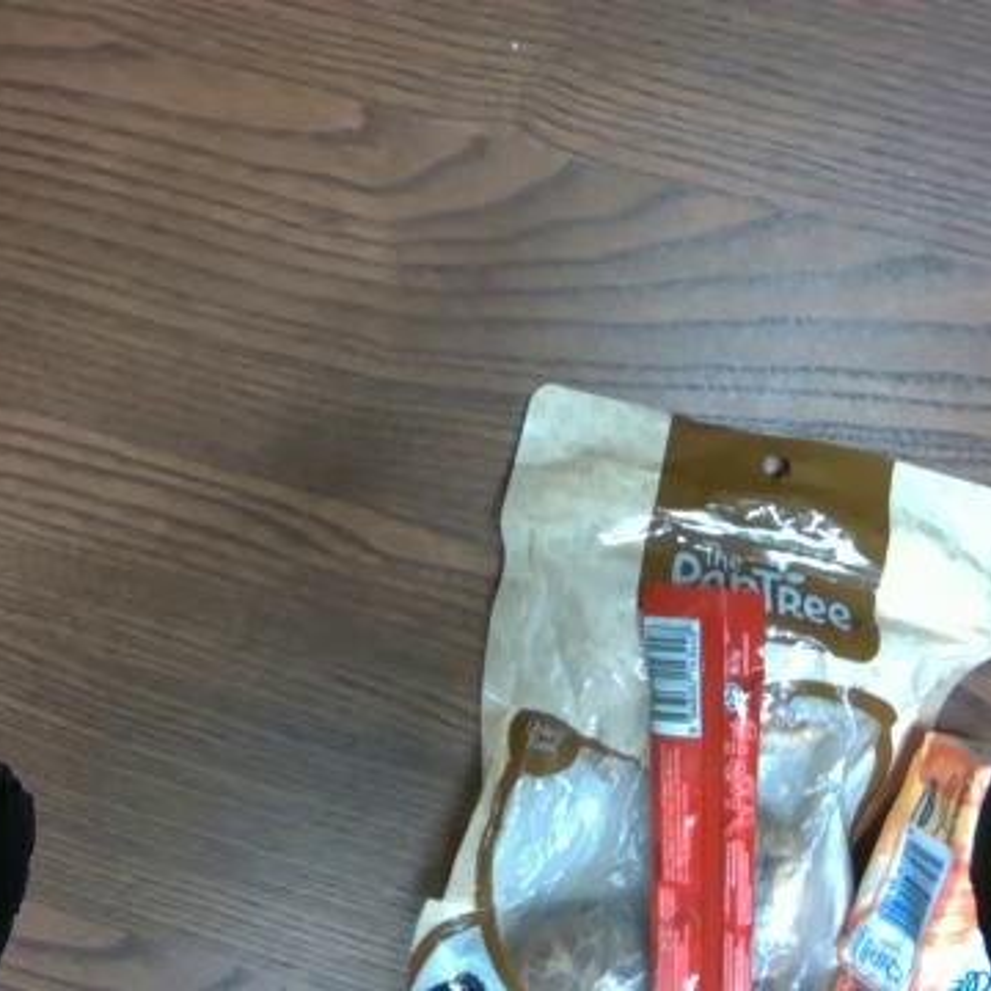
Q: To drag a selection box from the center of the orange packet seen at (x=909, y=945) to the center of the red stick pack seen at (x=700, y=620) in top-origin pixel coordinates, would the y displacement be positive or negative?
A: negative
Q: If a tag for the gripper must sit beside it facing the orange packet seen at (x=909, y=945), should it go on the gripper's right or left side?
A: right
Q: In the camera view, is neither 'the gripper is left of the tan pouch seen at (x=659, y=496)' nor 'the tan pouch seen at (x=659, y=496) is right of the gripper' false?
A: yes
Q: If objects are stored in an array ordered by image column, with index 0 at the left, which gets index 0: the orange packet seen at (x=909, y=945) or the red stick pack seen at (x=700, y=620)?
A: the red stick pack
